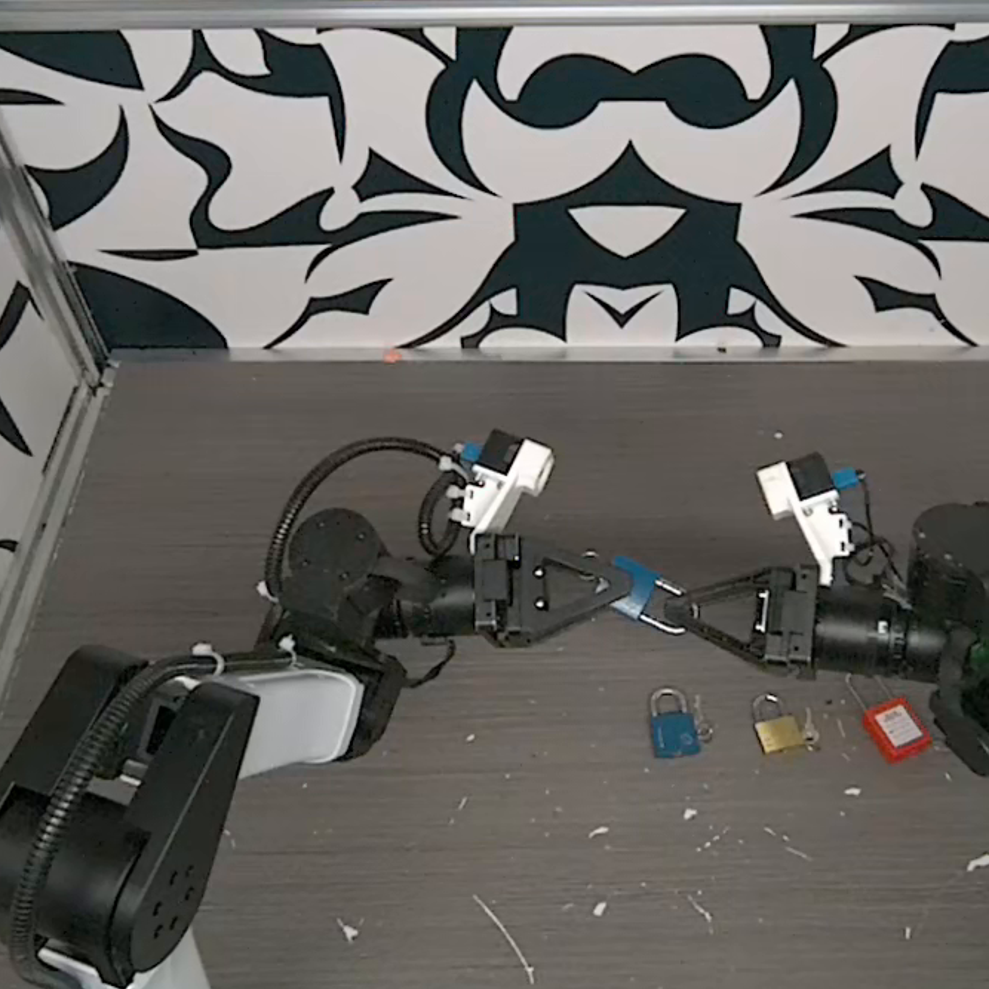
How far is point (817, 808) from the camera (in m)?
0.921
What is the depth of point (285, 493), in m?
0.680
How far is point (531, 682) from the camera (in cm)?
97.6
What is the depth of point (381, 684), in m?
0.738
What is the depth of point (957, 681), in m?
0.664
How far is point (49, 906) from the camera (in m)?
0.475
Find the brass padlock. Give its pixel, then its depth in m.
(776, 730), 0.964 m
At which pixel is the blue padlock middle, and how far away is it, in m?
(676, 733), 0.950 m
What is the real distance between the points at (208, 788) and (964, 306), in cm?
100.9
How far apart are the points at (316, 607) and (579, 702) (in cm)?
35.2
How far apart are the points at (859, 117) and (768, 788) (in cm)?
62.4
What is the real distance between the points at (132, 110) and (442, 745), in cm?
64.9
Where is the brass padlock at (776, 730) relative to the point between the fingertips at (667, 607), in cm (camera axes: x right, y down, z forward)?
11.0, 12.9, 19.8
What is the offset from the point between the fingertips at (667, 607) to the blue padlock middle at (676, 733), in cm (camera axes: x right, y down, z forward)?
2.3, 12.8, 18.5
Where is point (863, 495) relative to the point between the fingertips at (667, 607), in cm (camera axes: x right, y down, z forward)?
13.0, -7.6, -1.2
